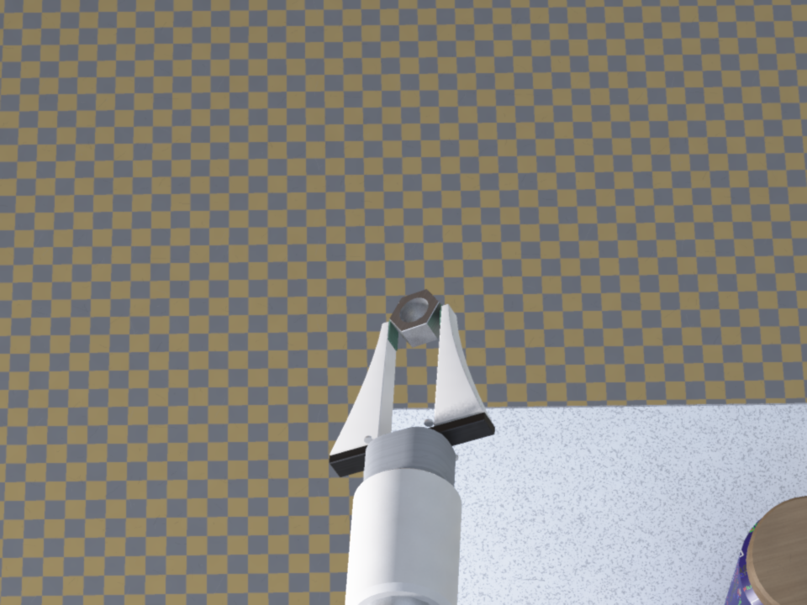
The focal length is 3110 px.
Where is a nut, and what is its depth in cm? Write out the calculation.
Pixel: (414, 311)
Opposite edges: (409, 295), (425, 343)
Size in pixels = sqrt((425 - 409)^2 + (343 - 295)^2) = 51 px
Actual size ≈ 2.8 cm
Distance from the camera = focal length * actual size / size in pixels = 3110 * 2.8 / 51 = 170.7 cm
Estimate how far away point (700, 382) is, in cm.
276.3
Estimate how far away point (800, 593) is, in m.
1.771
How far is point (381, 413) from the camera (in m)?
1.608
